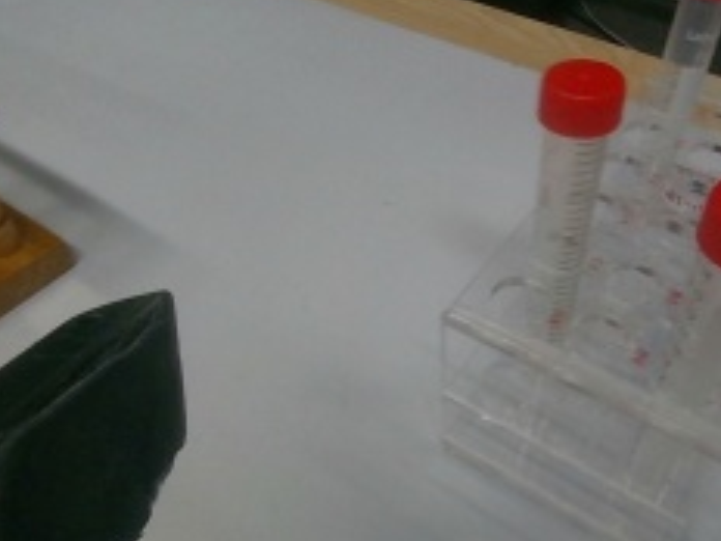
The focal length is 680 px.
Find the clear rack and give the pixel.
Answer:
[592,387]

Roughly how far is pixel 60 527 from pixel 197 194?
28.9 centimetres

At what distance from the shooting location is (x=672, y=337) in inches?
6.78

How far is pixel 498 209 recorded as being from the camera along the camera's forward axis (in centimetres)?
31.8

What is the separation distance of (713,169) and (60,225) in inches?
11.23

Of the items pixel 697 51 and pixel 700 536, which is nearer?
pixel 700 536

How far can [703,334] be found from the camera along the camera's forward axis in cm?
14.3

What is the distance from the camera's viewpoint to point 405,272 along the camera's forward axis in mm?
294

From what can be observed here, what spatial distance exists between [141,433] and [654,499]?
0.493 ft

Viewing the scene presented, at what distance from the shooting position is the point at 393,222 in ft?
1.040

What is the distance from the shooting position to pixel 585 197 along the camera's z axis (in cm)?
17.4

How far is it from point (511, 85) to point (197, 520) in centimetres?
29.0

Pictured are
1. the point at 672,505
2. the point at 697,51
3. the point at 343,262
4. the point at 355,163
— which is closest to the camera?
the point at 672,505

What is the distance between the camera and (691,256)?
192 mm

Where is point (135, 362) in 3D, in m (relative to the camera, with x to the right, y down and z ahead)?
(-0.024, 0.010, 0.077)

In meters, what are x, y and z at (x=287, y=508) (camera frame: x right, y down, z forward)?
(-0.023, 0.078, 0.224)

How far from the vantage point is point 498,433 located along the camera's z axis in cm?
21.3

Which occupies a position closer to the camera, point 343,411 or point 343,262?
point 343,411
